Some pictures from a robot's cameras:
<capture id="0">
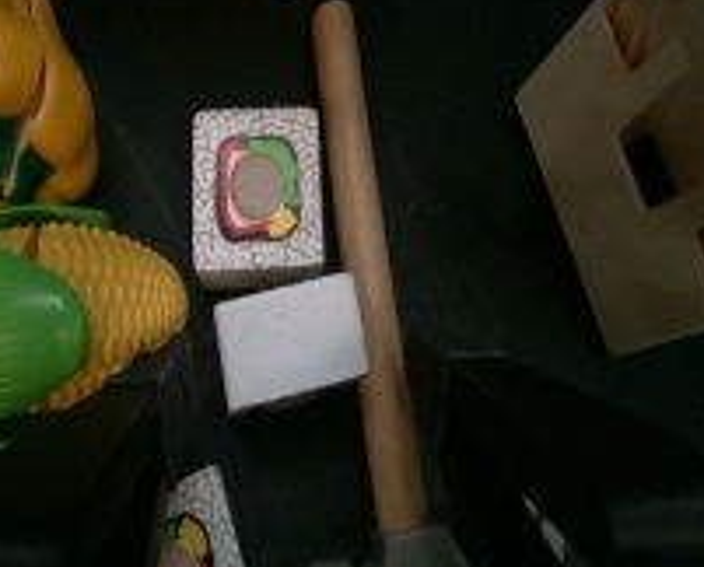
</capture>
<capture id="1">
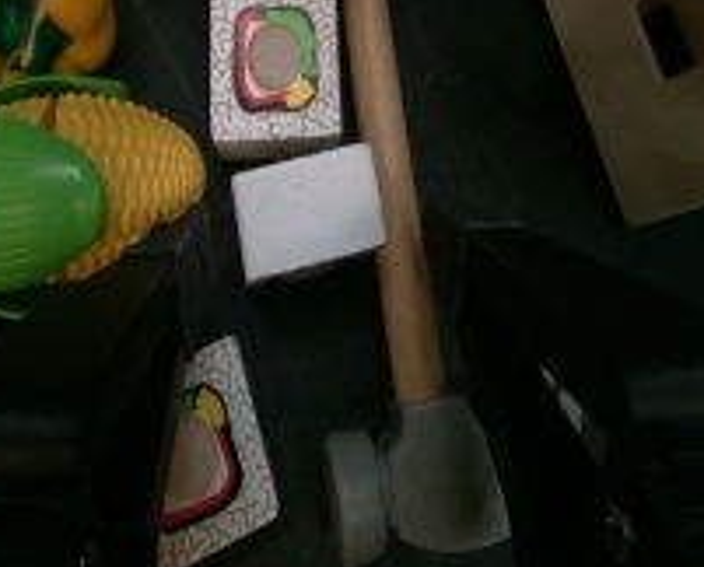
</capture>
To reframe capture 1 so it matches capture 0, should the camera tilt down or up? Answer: Up
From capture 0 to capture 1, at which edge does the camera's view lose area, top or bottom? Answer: Top
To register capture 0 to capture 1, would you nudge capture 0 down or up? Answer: Up
